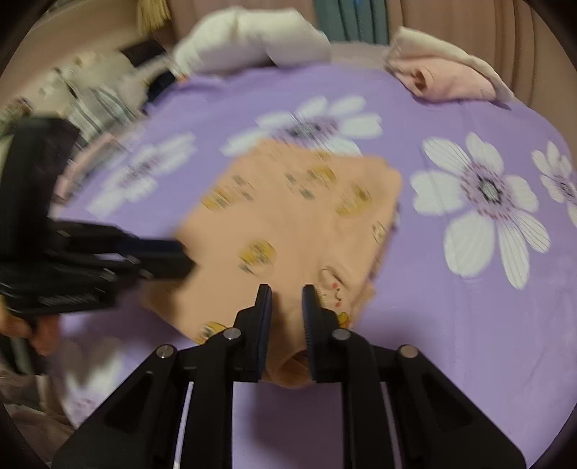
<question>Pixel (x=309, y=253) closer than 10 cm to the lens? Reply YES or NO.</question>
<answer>NO.</answer>
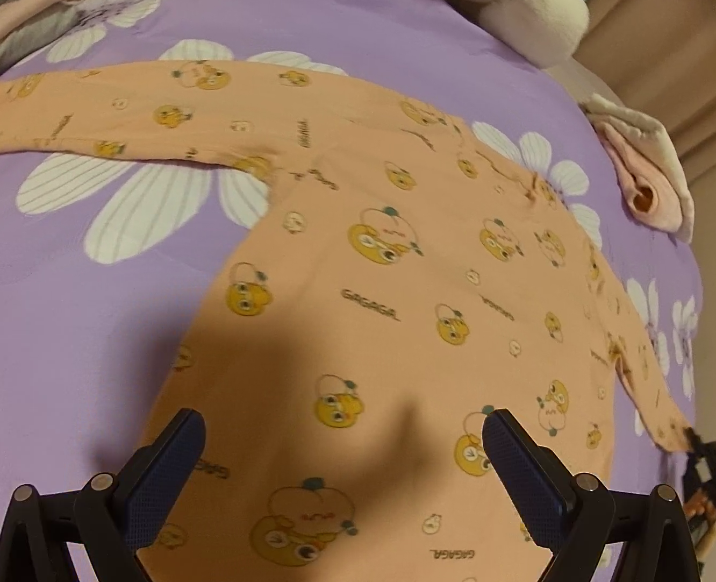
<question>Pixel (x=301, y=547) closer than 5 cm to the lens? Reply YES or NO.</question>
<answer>NO.</answer>
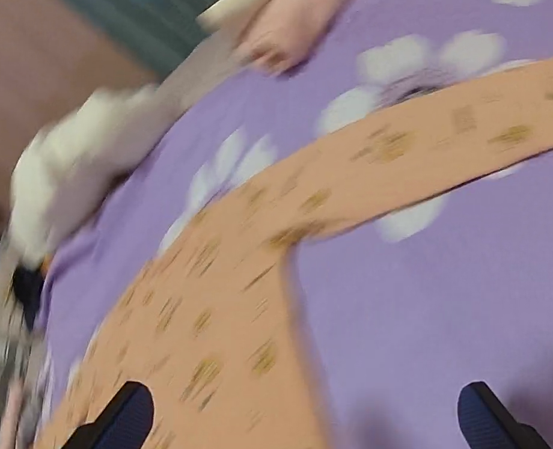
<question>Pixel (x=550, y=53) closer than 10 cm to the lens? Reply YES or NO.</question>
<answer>NO.</answer>
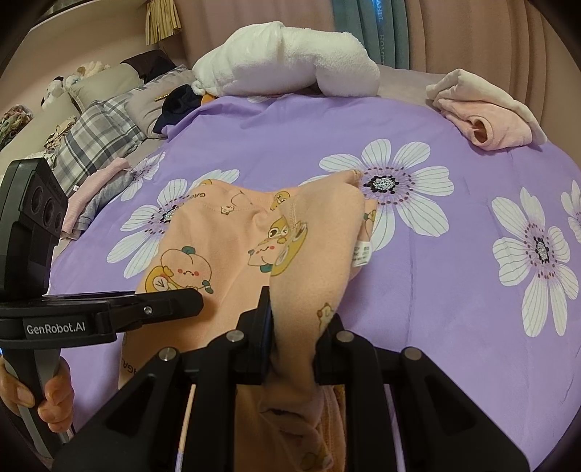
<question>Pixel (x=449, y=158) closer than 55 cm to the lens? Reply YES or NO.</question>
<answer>YES.</answer>
